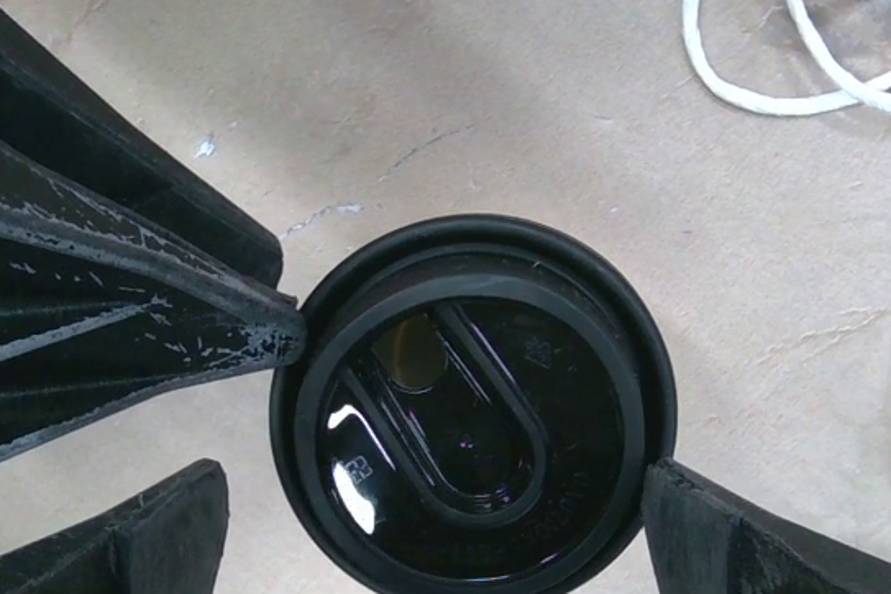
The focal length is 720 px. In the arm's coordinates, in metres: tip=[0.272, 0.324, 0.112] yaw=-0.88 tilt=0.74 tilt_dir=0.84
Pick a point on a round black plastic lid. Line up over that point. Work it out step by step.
Round black plastic lid: at (473, 404)
Spot straight below the gripper: (434, 473)
Offset right in the picture ~ 0.009 m
Offset up in the picture ~ 0.016 m
Picture right, in the arm's axes = (cos(yaw), sin(yaw)) = (cos(-0.88), sin(-0.88)) = (0.637, -0.771)
Picture up, in the arm's axes = (-sin(yaw), cos(yaw)) = (0.771, 0.637)
Move = offset right * picture right + offset up * picture up = 0.009 * (0.637, -0.771) + 0.016 * (0.771, 0.637) = (0.018, 0.003) m
Goal = tip + move = (0.272, 0.324) + (0.018, 0.003) = (0.290, 0.327) m
Length of the move = sqrt(0.018**2 + 0.003**2) = 0.018 m
Lined up before the move (within 0.02 m)? 0.018 < 0.02, so yes
